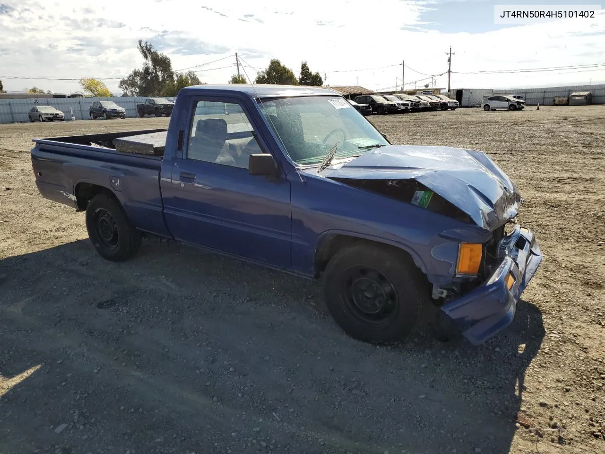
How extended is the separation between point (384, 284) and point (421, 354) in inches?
24.9

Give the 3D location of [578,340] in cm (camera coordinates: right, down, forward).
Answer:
(215, 89, 341)

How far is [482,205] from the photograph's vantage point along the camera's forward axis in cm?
306

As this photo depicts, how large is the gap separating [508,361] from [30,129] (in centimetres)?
2974

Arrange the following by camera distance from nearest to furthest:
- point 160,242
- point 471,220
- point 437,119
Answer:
point 471,220 < point 160,242 < point 437,119

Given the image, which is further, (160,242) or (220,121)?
(160,242)

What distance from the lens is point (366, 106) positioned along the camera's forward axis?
33.7 metres

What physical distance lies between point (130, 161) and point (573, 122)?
23.5 meters

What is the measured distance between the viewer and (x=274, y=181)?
11.6ft

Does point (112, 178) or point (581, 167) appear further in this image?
point (581, 167)

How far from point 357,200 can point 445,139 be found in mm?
13796

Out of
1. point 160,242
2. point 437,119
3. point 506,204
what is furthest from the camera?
point 437,119

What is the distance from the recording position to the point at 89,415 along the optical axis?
2793mm

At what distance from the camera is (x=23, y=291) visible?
454cm

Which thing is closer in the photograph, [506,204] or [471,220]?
[471,220]

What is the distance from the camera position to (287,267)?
3.73m

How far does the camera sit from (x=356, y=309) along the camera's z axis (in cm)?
344

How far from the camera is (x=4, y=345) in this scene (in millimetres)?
3572

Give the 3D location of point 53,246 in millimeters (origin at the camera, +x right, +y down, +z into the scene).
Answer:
(-3299, 253, 5781)

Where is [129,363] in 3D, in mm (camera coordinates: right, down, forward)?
(-1314, 1037, 3322)

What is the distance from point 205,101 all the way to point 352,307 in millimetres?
2321

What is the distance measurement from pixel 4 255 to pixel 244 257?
3550 millimetres

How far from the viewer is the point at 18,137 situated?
20375mm
